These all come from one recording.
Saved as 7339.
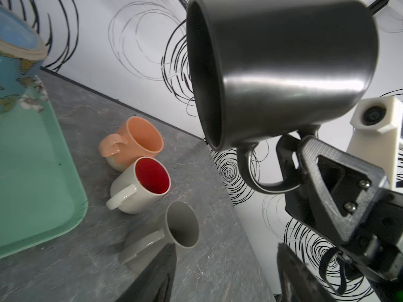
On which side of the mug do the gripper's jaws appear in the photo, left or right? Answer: right
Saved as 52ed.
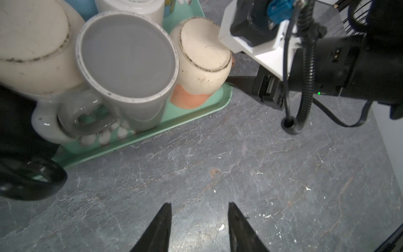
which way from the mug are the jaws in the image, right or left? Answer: right
